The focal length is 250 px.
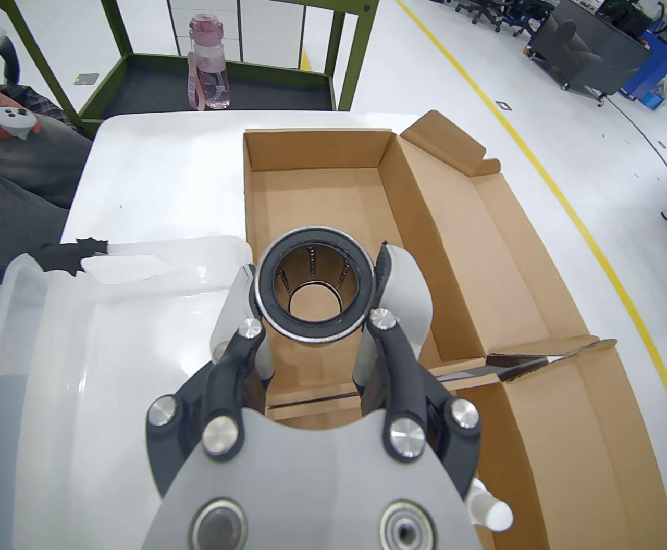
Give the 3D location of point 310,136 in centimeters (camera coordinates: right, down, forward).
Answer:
(-2.1, -17.6, 34.1)

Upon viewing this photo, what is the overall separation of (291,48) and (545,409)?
6.395 ft

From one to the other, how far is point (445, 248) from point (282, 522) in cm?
28.1

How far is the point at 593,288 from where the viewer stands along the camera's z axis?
45.77 inches

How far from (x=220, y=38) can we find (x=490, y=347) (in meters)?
0.83

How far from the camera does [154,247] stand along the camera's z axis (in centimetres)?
20.8

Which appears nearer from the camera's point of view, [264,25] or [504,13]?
[264,25]

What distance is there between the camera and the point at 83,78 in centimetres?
128.0

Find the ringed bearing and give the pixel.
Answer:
(316, 288)

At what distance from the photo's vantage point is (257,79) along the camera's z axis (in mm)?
788

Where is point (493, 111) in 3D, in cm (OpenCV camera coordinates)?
(125.3, -114.2, 176.3)

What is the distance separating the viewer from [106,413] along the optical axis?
0.23 meters

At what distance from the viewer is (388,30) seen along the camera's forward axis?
2157 millimetres

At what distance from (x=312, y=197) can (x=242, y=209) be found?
102 millimetres

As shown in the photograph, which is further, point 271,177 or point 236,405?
point 271,177

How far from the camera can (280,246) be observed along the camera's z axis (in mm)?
115

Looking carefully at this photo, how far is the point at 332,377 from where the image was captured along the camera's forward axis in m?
0.27

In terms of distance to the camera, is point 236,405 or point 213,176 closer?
point 236,405
